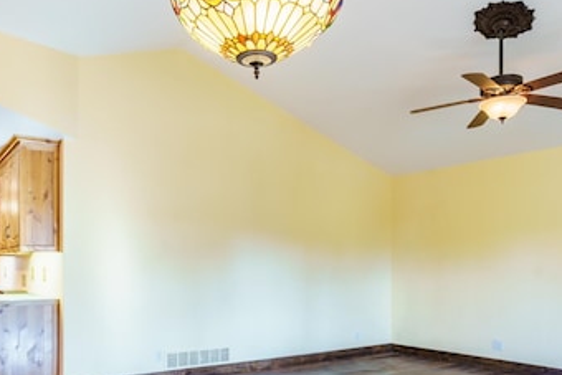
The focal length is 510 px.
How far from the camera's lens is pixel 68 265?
458cm

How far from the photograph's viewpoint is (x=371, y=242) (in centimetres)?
724

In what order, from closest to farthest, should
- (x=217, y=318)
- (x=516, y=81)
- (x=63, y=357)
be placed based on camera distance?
1. (x=516, y=81)
2. (x=63, y=357)
3. (x=217, y=318)

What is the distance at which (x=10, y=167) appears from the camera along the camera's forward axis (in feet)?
16.2

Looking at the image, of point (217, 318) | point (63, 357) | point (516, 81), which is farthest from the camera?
point (217, 318)

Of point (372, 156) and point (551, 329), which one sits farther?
point (372, 156)

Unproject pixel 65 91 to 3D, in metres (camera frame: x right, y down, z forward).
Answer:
(-1.99, -0.87, 4.64)

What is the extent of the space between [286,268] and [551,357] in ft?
10.3

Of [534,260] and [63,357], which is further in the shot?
[534,260]

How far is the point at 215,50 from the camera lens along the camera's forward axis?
1.86m

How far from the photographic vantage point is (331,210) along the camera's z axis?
22.3 ft

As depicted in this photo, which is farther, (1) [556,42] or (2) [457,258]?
(2) [457,258]

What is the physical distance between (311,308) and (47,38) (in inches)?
165

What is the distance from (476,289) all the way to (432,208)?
4.07ft

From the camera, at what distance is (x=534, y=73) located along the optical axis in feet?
15.6

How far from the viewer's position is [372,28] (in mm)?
4623

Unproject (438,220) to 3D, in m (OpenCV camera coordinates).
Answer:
(2.11, 0.48, 7.04)

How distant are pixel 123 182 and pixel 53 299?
1.33m

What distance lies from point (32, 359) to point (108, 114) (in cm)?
246

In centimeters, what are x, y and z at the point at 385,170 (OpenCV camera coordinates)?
(147, -20, 747)

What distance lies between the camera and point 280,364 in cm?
591

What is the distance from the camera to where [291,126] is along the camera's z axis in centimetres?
650

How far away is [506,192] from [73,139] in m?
5.01
